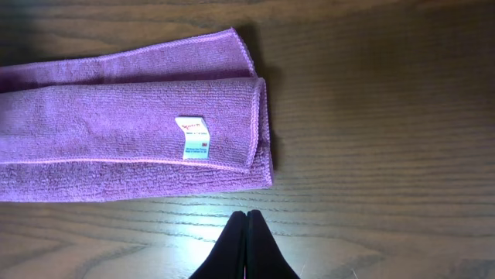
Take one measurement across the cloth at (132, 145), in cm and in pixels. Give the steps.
True size ≈ 12.2 cm
Opposite edges: (125, 52), (137, 197)
Apparent size = √((137 − 125)² + (197 − 52)²) = 145 px
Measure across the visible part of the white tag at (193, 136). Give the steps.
True size ≈ 3.2 cm
Opposite edges: (190, 117), (198, 159)
Apparent size = √((198 − 190)² + (159 − 117)²) = 43 px
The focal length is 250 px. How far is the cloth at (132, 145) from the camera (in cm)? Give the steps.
Depth = focal length × true size ÷ apparent size = 250 × 12.2 ÷ 145 = 21.0 cm
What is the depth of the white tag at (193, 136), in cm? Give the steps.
Depth = focal length × true size ÷ apparent size = 250 × 3.2 ÷ 43 = 18.6 cm
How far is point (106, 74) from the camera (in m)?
0.216
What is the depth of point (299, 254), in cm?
19.8
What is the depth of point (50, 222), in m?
0.243
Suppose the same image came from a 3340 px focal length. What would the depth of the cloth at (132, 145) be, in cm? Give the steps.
Depth = focal length × true size ÷ apparent size = 3340 × 12.2 ÷ 145 = 281.0 cm
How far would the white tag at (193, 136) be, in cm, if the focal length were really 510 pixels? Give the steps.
Depth = focal length × true size ÷ apparent size = 510 × 3.2 ÷ 43 = 38.0 cm
